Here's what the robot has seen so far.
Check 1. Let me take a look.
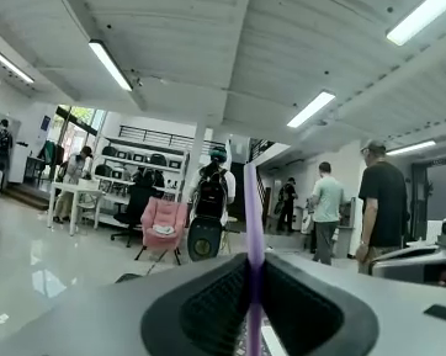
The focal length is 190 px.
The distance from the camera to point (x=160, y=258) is 2.7 meters.
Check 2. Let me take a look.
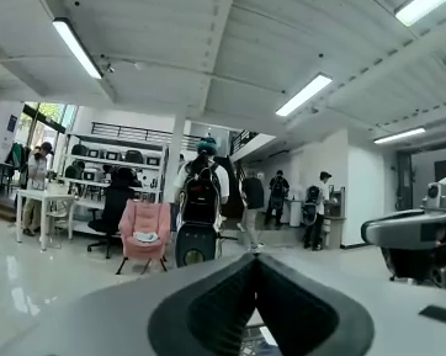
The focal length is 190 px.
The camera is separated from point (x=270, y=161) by 5.2 meters.
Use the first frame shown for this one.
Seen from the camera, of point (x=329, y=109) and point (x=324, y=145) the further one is point (x=324, y=145).
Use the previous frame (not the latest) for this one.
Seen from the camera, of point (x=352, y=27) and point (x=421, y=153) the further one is point (x=421, y=153).
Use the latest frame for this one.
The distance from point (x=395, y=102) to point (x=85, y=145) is 5.9 meters.
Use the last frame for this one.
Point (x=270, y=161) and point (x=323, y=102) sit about 2.6 meters from each other.
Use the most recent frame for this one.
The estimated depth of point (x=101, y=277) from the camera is 1.9 meters.
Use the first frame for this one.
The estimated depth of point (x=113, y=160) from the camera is 3.6 meters.
